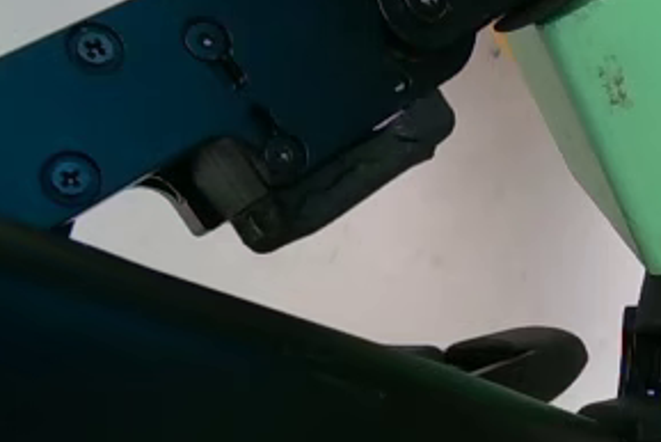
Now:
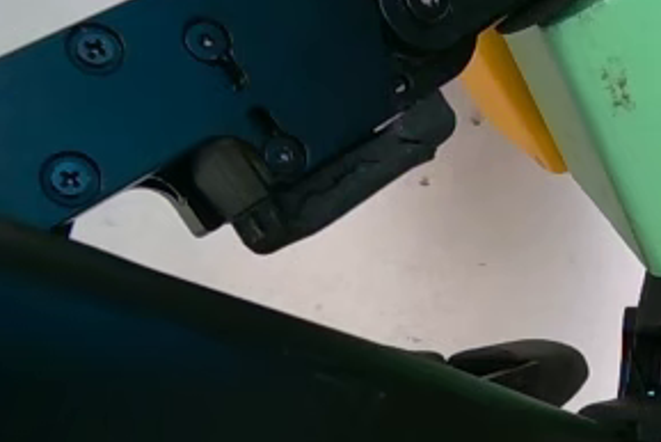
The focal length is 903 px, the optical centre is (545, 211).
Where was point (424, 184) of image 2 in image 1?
hidden
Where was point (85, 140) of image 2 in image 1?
on the gripper
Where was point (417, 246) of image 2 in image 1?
[438, 170]
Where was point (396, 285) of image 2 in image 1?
[418, 206]
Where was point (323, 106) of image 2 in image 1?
on the gripper
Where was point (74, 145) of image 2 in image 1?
on the gripper
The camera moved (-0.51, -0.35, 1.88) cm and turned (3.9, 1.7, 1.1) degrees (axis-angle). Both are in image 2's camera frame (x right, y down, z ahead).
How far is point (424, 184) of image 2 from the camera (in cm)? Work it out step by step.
Same point in image 1: hidden, so can't triangulate
Estimated depth: about 29.2 cm
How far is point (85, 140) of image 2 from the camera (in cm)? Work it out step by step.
Same point in image 1: it moves with the camera, so can't triangulate
Estimated depth: about 7.2 cm
